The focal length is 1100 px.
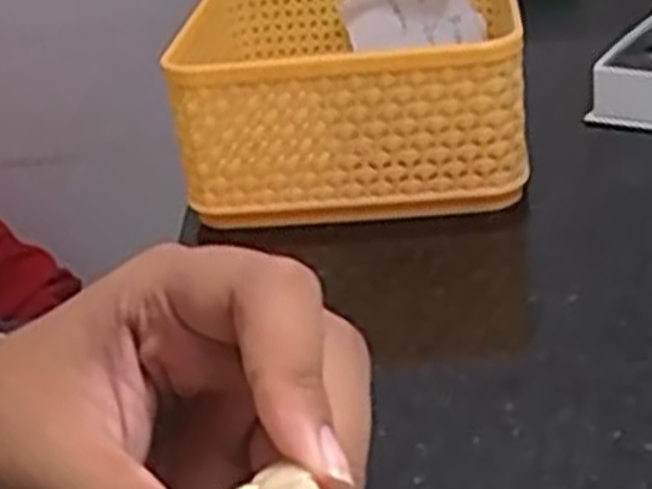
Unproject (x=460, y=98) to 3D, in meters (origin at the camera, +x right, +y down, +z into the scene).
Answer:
(0.047, -0.051, 0.377)

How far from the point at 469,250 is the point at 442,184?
1.02 inches

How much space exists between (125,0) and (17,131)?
286 mm

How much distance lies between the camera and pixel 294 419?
19.0 centimetres

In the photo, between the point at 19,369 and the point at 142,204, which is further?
the point at 142,204

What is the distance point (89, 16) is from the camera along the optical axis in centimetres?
153.3

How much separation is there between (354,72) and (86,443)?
194 millimetres

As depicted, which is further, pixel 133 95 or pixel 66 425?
pixel 133 95

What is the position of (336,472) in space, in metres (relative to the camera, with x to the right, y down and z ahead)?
(0.002, 0.038, 0.186)

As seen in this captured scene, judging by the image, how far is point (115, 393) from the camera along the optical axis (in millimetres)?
233

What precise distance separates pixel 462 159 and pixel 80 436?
20.5 cm

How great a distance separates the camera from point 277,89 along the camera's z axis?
15.06 inches

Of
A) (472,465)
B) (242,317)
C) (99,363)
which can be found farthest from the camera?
(472,465)

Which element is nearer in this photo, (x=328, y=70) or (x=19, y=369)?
(x=19, y=369)

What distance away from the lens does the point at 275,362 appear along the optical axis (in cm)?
19.7

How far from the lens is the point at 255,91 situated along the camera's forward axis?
383 millimetres

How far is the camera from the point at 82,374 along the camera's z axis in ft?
0.767

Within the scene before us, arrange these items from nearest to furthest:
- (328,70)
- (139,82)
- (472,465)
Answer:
(472,465)
(328,70)
(139,82)

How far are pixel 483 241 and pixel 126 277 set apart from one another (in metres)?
0.195

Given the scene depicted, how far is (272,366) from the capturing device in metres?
0.197

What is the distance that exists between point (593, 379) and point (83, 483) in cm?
15.1

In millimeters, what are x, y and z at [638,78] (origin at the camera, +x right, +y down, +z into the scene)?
(127, -68, 440)

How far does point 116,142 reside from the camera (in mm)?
1581
